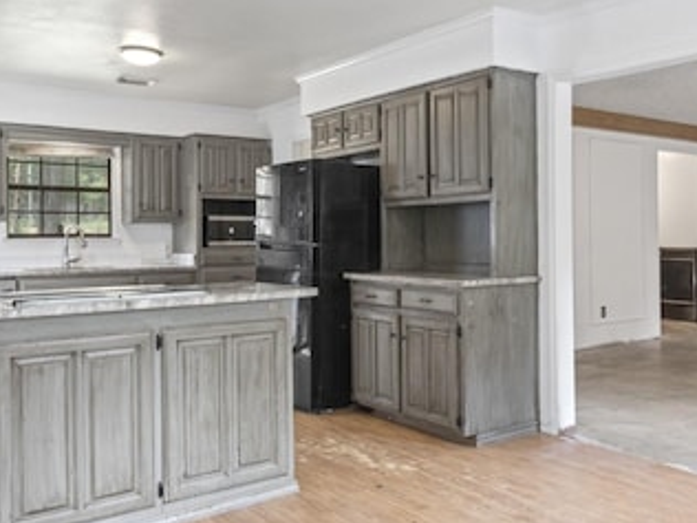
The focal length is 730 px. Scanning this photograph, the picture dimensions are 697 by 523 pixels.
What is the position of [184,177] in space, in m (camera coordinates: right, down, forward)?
(-1.60, -0.84, 7.32)

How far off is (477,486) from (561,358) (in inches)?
50.0

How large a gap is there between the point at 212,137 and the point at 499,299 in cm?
392

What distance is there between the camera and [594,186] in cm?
782

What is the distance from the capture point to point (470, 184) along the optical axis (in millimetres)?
4468

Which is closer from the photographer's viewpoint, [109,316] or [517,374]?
[109,316]

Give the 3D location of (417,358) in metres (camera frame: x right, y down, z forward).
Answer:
(0.44, 0.60, 4.58)

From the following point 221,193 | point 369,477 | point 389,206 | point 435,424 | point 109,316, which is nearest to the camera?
point 109,316

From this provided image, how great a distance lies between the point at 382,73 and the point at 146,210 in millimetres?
2987

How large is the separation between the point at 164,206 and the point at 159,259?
55 centimetres

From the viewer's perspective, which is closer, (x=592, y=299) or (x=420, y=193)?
(x=420, y=193)

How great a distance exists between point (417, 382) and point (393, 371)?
0.81 ft

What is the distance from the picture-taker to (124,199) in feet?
23.9

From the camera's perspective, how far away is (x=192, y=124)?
7.52m

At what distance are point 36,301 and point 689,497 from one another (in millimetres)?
3070

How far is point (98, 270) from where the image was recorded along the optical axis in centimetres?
644

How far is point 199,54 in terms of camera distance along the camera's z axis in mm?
5469

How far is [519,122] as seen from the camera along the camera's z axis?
4.45 m

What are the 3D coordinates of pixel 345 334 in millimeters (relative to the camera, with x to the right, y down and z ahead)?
(-10, 506, 5230)

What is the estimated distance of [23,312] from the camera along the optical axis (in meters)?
2.77

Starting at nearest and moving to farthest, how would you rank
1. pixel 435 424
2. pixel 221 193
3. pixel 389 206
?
pixel 435 424
pixel 389 206
pixel 221 193

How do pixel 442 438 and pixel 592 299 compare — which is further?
pixel 592 299

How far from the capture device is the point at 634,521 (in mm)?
3113
